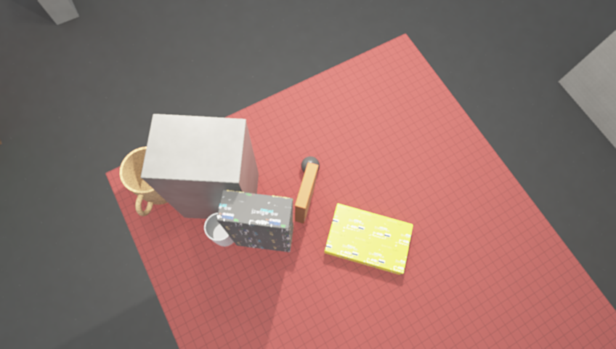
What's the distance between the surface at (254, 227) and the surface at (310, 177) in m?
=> roughly 0.17m
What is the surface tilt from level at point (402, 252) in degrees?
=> roughly 0°
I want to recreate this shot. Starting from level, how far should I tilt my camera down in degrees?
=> roughly 70°
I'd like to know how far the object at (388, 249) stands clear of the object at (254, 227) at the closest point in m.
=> roughly 0.07m
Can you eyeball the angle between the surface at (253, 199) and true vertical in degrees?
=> roughly 90°
